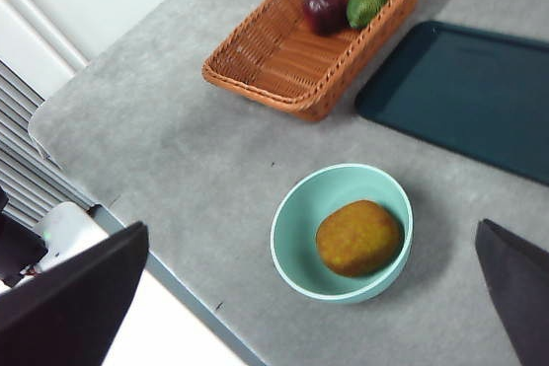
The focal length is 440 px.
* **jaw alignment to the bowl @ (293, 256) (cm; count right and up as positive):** [-2, -17]
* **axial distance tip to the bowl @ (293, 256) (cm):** 21
